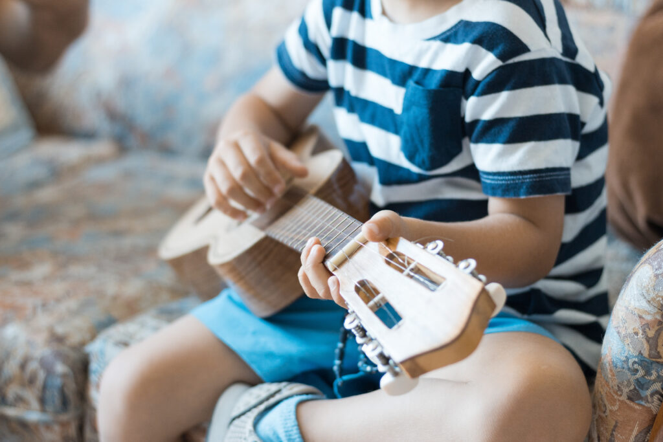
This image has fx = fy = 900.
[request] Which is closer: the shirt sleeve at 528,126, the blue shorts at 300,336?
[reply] the shirt sleeve
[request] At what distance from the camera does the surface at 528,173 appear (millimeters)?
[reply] about 769 millimeters
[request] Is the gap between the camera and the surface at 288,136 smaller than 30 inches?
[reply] no
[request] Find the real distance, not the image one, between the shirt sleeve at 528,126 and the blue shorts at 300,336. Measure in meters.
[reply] about 0.305 meters
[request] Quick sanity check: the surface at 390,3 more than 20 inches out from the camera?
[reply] yes
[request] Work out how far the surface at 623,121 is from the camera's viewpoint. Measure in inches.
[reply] about 39.3 inches
